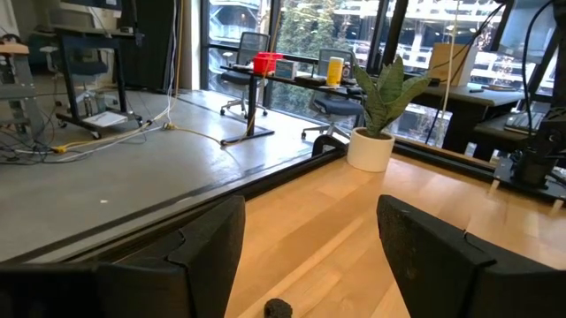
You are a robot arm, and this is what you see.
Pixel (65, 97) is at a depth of 3.35 m.
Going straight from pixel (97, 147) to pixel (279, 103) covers 2.05 m.
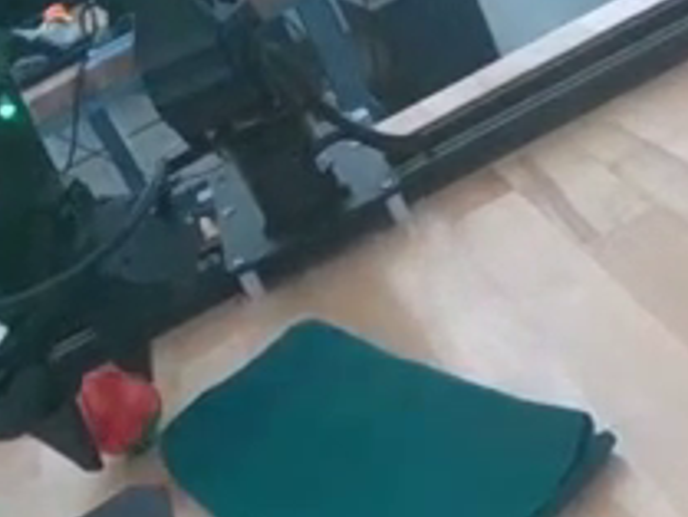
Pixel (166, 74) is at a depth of 0.65 m.
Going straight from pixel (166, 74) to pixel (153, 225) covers 0.16 m.
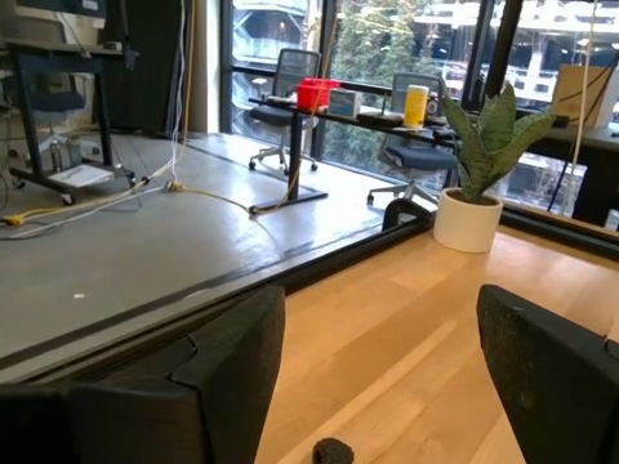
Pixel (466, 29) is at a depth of 3.06 m.
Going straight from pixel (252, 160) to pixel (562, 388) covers 3.71 m.
